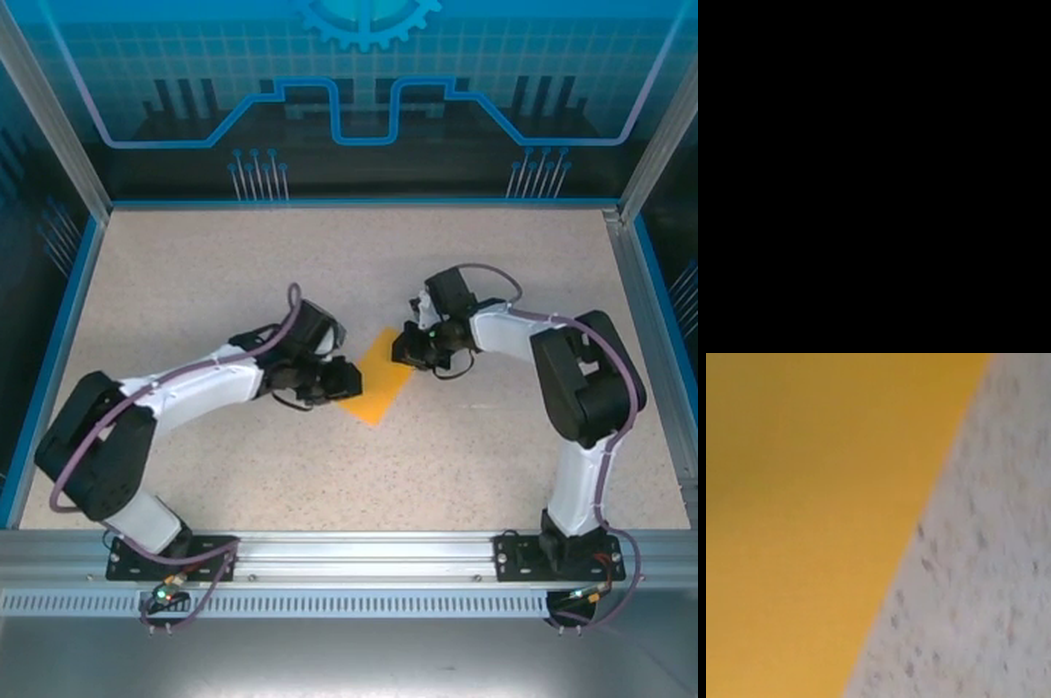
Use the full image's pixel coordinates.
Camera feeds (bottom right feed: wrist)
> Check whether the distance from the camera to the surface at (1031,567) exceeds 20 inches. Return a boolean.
false
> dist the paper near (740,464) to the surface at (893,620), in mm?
63 millimeters
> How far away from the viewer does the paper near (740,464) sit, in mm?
149 millimeters
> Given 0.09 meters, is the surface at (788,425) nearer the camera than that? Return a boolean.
false
